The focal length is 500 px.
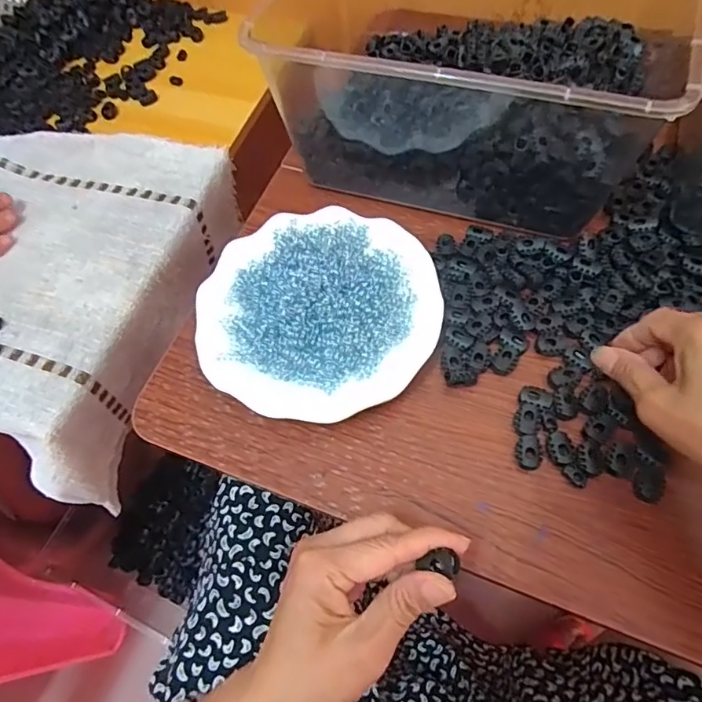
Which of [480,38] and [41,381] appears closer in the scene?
[41,381]

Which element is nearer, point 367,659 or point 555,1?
point 367,659

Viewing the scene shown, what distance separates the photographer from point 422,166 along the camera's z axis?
403 mm

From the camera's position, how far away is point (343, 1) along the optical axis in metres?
0.60

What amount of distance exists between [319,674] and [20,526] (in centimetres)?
69.9

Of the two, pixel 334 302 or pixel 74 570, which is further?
pixel 74 570

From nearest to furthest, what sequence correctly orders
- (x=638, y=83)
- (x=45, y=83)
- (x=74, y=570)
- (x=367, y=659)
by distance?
(x=367, y=659), (x=638, y=83), (x=45, y=83), (x=74, y=570)

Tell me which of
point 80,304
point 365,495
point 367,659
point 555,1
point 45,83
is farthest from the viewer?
point 45,83

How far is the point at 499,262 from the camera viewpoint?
401 millimetres

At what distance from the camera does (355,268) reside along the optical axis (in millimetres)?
385

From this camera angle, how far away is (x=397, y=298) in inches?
15.05

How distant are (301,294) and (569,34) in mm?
335

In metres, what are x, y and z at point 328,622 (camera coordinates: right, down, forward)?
(-0.011, 0.134, 0.250)

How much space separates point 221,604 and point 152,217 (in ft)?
1.20

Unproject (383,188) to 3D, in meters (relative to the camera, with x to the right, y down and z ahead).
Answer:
(0.029, -0.146, 0.446)

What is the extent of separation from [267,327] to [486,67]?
30.6 cm

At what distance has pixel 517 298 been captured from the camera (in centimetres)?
39.3

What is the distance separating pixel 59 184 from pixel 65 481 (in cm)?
31.8

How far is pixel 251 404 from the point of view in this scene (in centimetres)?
35.2

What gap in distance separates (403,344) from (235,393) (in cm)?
12.6

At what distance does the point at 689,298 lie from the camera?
0.38 meters

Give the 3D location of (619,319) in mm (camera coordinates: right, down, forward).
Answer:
(200, -24, 378)

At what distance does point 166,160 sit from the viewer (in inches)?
21.21
